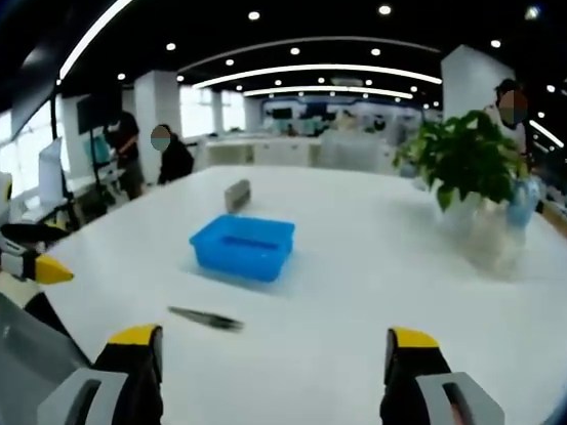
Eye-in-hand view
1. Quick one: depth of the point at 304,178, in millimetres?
I'd estimate 953 mm.
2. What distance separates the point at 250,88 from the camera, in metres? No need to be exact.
Around 4.85 m.
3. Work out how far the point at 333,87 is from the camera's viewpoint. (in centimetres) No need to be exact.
451 cm.
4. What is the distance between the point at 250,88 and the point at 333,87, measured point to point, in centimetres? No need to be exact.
They're about 207 cm apart.
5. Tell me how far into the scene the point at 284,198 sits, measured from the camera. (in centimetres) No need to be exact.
72 cm from the camera.
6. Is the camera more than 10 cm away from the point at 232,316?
Yes
